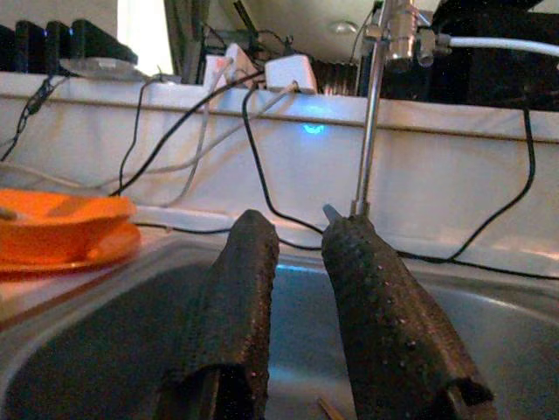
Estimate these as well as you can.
The tap at [371, 114] appears at a camera distance of 46.1 centimeters.
The point at [69, 139] appears at a camera distance of 59.3 centimeters.
The point at [124, 269] appears at a camera distance of 38.5 centimeters.
The point at [206, 338] appears at a camera distance of 5.8 centimeters.
